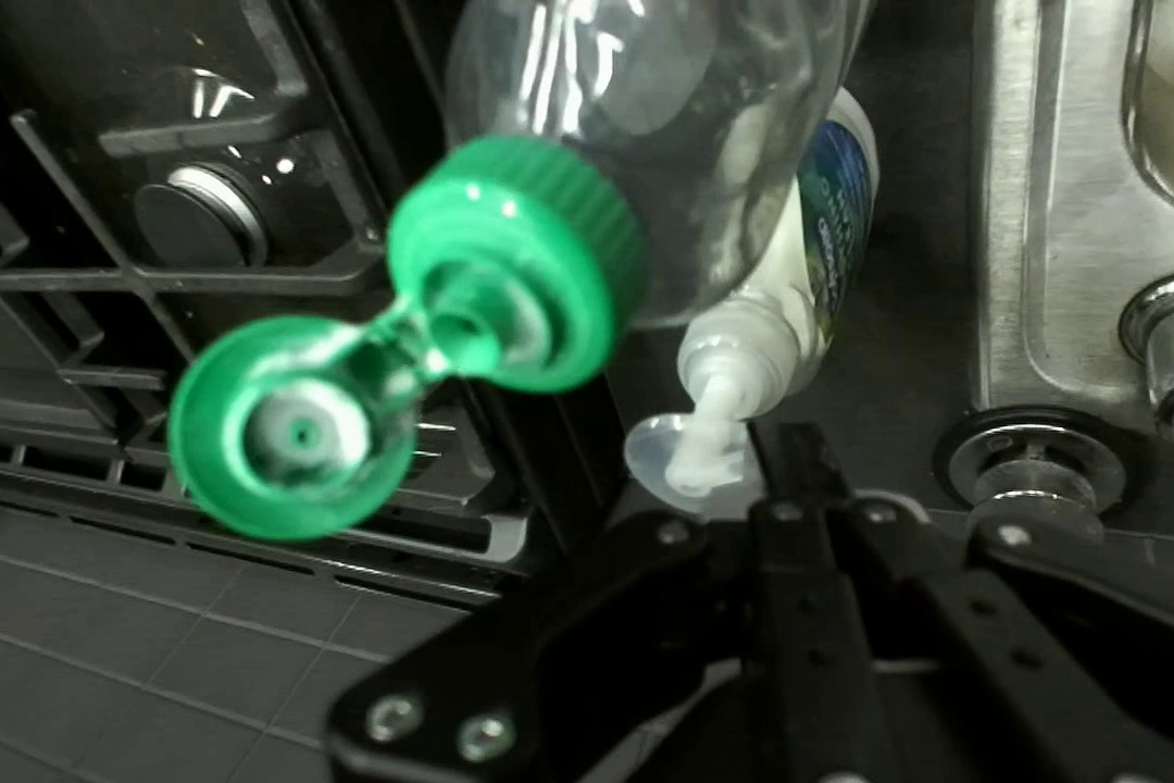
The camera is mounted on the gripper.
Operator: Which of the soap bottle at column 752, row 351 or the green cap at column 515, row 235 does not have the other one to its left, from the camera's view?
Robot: The green cap.
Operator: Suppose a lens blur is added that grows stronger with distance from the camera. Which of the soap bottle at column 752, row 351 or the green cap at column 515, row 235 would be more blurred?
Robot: The soap bottle.
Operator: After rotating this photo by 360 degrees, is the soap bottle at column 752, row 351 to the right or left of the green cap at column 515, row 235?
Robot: Right.
